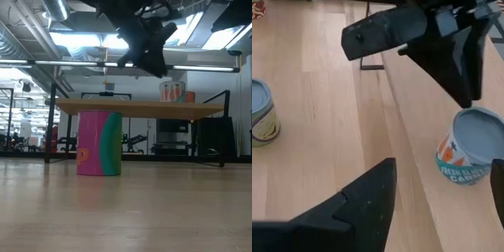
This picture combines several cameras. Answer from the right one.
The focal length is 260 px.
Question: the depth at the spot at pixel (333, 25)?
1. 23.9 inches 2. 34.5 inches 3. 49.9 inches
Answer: 1

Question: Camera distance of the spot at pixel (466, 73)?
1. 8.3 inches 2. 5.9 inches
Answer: 1

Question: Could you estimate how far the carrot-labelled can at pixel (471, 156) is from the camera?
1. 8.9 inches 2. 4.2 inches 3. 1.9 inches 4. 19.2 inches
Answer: 1

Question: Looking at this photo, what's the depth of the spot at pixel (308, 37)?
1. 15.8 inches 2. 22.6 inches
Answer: 2

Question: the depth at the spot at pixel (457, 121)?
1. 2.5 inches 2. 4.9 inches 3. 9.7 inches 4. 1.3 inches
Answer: 3

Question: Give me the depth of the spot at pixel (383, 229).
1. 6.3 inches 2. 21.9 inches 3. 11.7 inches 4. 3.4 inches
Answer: 4

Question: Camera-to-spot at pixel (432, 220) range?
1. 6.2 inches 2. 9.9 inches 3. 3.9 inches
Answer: 2

